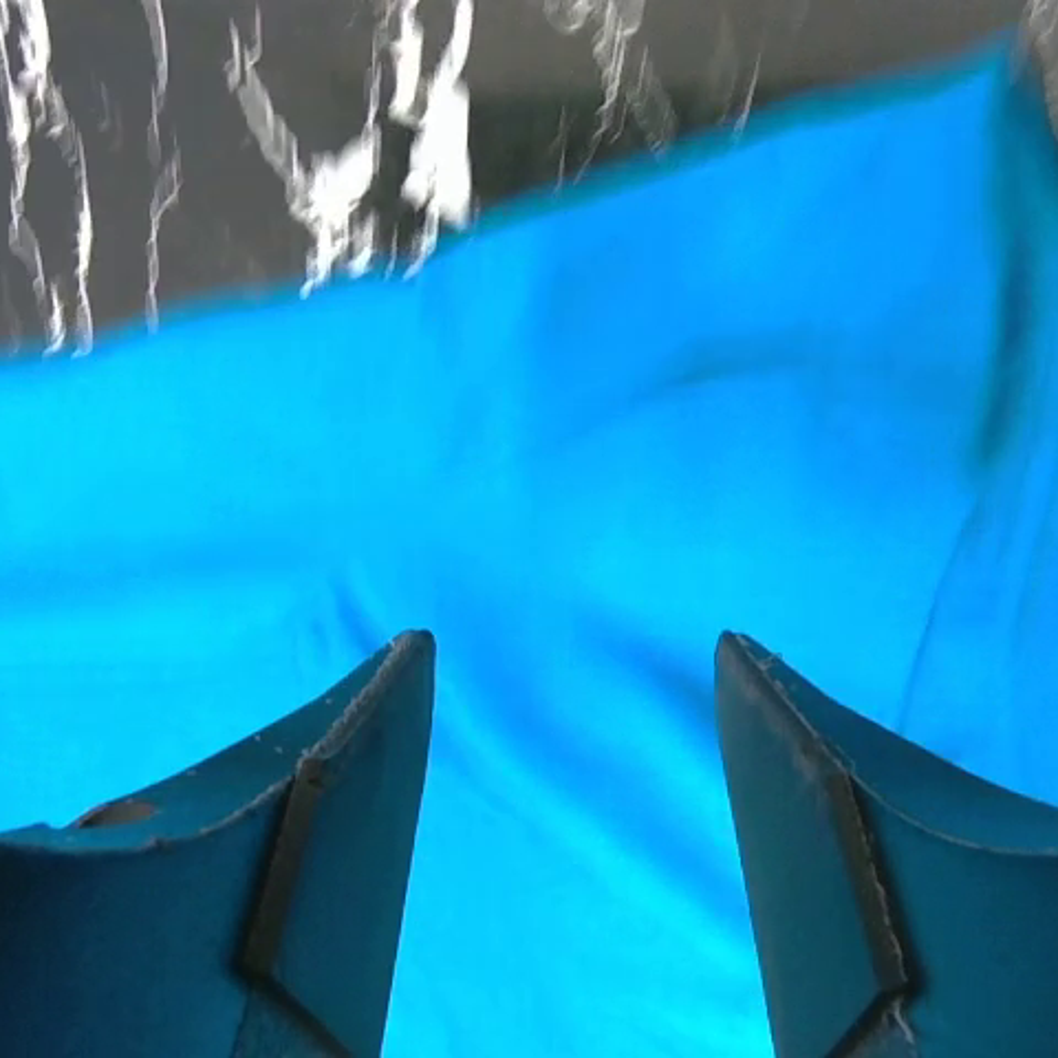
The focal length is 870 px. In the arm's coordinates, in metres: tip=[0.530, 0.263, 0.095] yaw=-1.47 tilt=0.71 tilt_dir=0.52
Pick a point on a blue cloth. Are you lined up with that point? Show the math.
Blue cloth: at (596, 441)
Spot straight below the gripper: (671, 551)
Offset right in the picture: about -0.020 m
Offset up in the picture: about 0.027 m
Picture right, in the arm's axes = (cos(yaw), sin(yaw)) = (cos(-1.47), sin(-1.47)) = (0.101, -0.995)
Picture up, in the arm's axes = (-sin(yaw), cos(yaw)) = (0.995, 0.101)
Move = offset right * picture right + offset up * picture up = -0.020 * (0.101, -0.995) + 0.027 * (0.995, 0.101) = (0.025, 0.023) m
New position = tip + move = (0.530, 0.263) + (0.025, 0.023) = (0.555, 0.286) m
Length of the move = sqrt(0.025^2 + 0.023^2) = 0.034 m
Lined up (within 0.02 m)? 0.034 >= 0.02, so no
